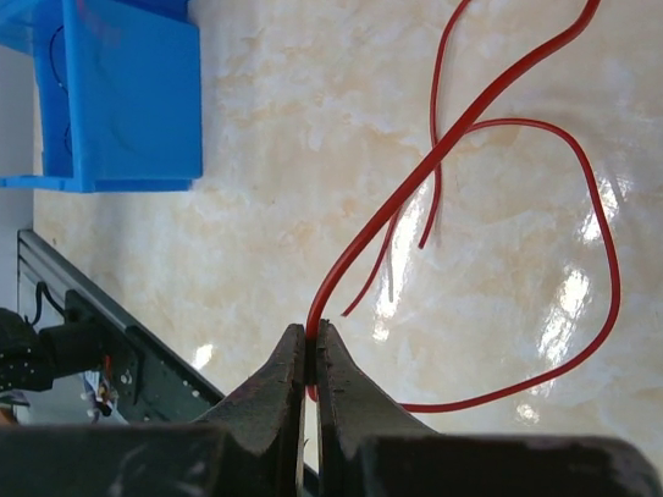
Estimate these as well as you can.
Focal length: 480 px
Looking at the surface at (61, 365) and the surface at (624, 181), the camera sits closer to the surface at (624, 181).
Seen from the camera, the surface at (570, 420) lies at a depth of 24.3 centimetres.
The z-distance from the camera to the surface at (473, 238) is 27.0 centimetres.
